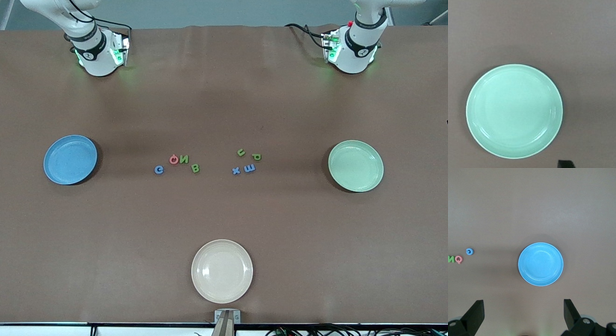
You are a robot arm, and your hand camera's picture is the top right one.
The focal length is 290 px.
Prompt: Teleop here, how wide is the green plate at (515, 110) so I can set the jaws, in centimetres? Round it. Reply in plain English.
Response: The true width of the green plate at (515, 110) is 20 centimeters.

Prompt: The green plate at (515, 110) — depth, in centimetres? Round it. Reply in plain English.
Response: The image puts the green plate at (515, 110) at a depth of 62 centimeters.

